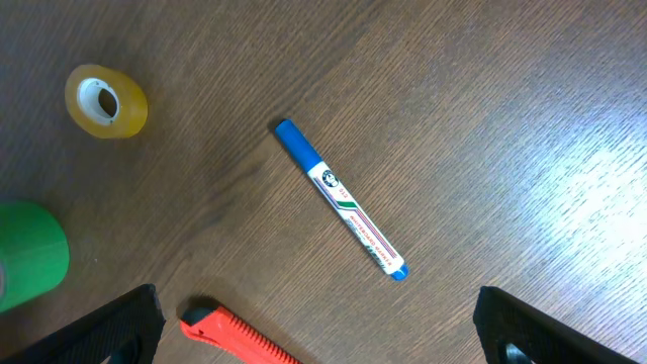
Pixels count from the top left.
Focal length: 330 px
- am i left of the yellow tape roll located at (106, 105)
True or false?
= False.
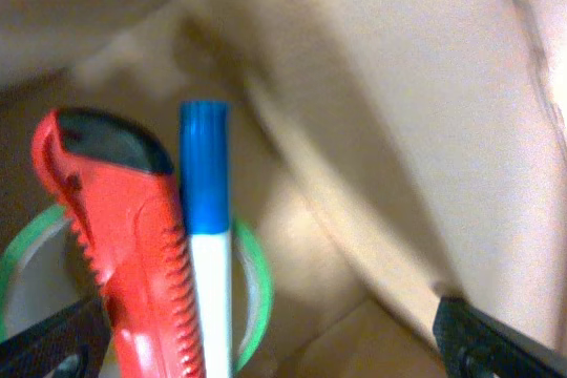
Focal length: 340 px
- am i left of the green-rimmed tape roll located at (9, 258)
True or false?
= False.
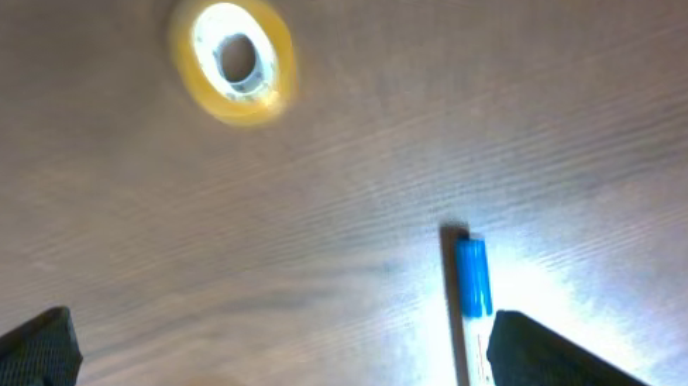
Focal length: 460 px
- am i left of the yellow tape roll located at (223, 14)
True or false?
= False.
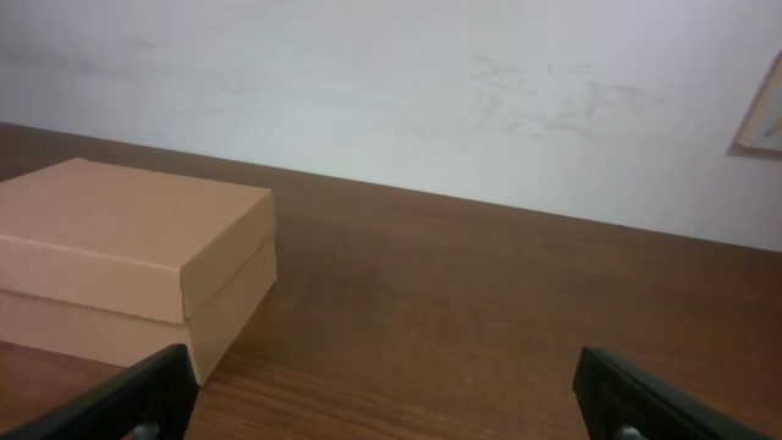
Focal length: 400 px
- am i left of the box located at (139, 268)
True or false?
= False.
